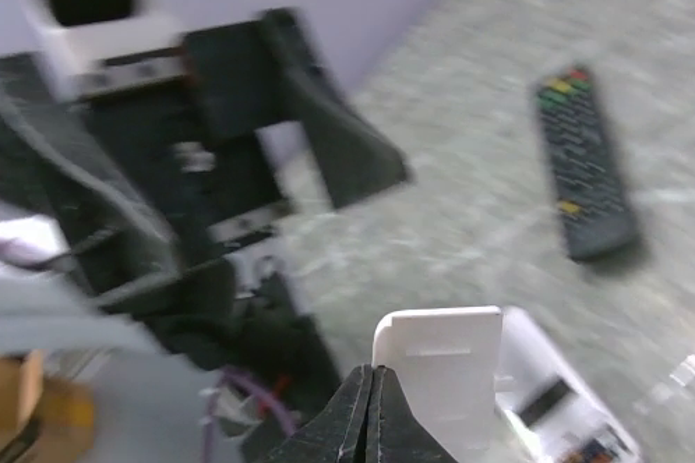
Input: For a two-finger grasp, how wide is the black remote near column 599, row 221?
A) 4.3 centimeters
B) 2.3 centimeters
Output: A)
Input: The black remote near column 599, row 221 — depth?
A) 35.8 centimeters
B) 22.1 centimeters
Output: A)
